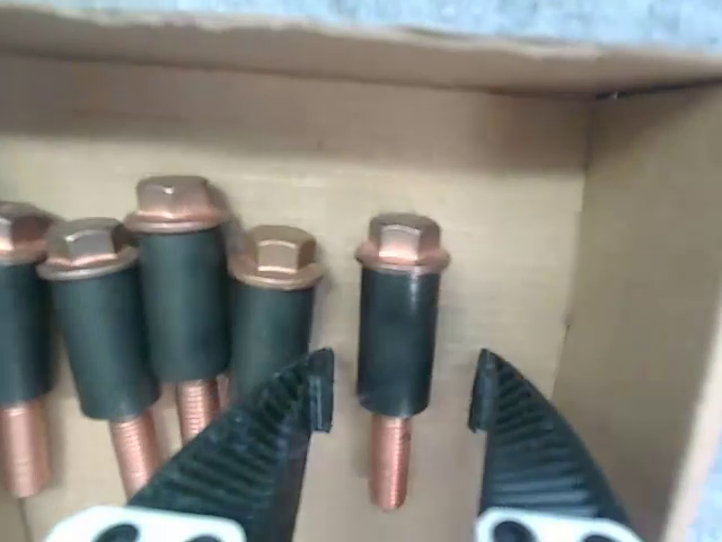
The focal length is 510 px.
The camera sees the box wall at pixel (637,304) at a depth of one hundred seven millimetres.
The camera sees the box floor at pixel (513,261) at a depth of one hundred twenty-five millimetres.
Pixel (16,92) sits one hundred thirteen millimetres from the camera.
The range from the camera to pixel (333,85) is one hundred fourteen millimetres.
The real-world distance between the box wall at pixel (637,304) and the box floor at pixel (513,261) is approximately twenty-nine millimetres.
